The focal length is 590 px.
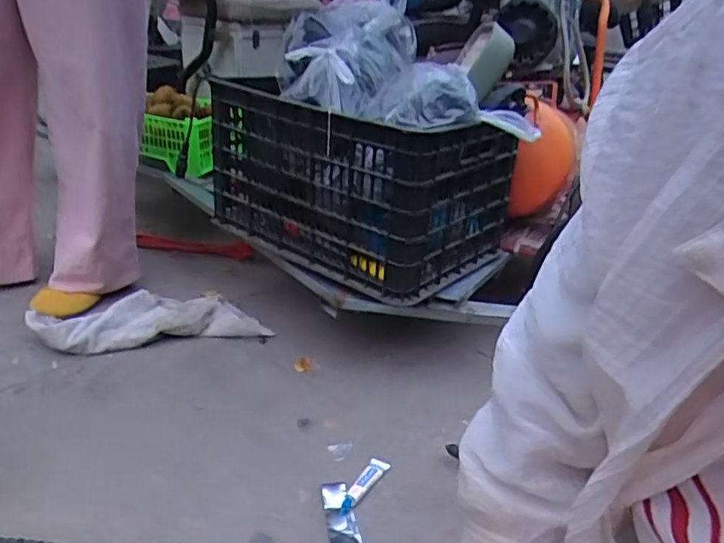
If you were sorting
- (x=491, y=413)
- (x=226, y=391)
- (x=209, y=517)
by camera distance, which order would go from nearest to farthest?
1. (x=491, y=413)
2. (x=209, y=517)
3. (x=226, y=391)

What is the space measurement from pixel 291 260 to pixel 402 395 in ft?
0.982

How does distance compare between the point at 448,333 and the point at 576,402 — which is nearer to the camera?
the point at 576,402

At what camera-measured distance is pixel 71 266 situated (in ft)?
3.677

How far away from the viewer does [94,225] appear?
111.9 centimetres

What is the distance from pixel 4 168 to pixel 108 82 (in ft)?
0.828

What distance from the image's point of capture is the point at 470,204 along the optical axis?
97.9 cm

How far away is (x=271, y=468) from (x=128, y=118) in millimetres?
693

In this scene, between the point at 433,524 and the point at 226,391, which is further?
the point at 226,391

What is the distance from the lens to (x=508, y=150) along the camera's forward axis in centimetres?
100.9

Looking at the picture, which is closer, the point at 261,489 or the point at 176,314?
the point at 261,489

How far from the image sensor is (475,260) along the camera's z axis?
3.471 ft

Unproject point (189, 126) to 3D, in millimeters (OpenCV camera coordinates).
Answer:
(-407, -341, 1385)

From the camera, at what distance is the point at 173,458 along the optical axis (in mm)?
782

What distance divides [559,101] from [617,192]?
1077mm

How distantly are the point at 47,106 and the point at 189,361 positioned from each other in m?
0.499

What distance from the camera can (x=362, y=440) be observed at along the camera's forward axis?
0.865 meters

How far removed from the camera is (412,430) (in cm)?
90.1

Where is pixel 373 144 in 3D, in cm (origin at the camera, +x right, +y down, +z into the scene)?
(1.5, -17.8, 81.9)

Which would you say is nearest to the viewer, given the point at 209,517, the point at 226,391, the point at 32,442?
the point at 209,517

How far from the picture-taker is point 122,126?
3.471 ft

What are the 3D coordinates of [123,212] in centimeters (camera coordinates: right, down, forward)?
(-45.7, -11.3, 112.9)

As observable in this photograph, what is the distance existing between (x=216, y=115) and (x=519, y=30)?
2.084 ft
